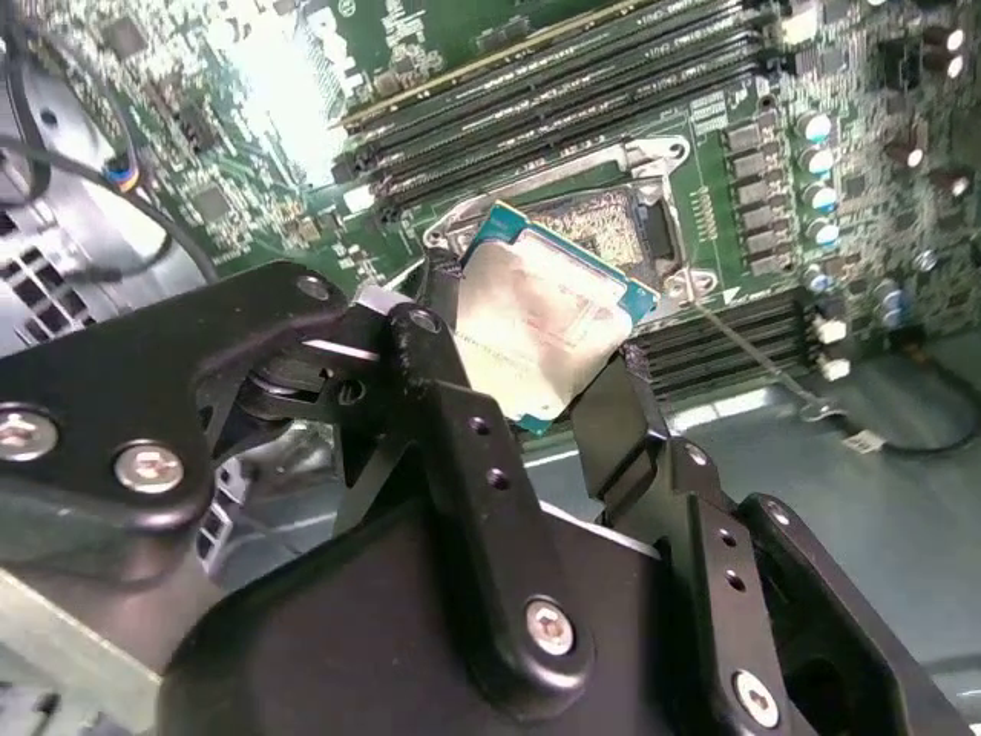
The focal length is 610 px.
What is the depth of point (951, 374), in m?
0.242
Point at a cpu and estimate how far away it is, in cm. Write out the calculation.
Location: (540, 325)
Edge pixels: (458, 280), (601, 366)
Span in pixels = √((601 - 458)² + (366 - 280)²) = 167 px
Physical span ≈ 4.1 cm
Depth = focal length · physical span / span in pixels = 610 · 4.1 / 167 = 15.0 cm
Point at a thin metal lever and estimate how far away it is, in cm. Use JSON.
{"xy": [731, 335], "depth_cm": 25.7}
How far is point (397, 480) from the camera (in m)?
0.092
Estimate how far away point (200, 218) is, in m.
0.236
